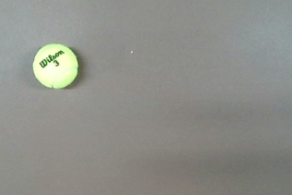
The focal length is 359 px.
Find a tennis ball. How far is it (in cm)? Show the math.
Location: (55, 66)
Edge pixels: (31, 66), (79, 66)
Apparent size = 79 − 31 = 48 px
Actual size ≈ 7.2 cm
Distance = focal length × actual size / apparent size = 359 × 7.2 / 48 = 53.9 cm
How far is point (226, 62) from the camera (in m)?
0.586
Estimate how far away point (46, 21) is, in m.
0.581
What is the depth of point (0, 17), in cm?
58.1
